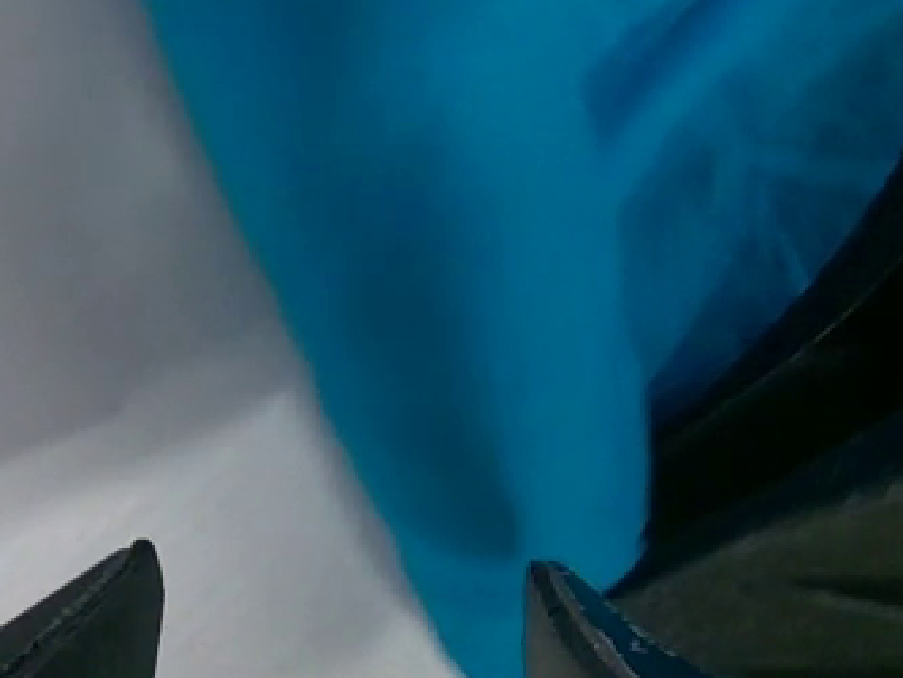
What lateral offset separates the blue cloth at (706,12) from the gripper's fingertips?
64 mm right
Tell me the along-axis distance from the gripper's tips to the blue cloth.
105 mm
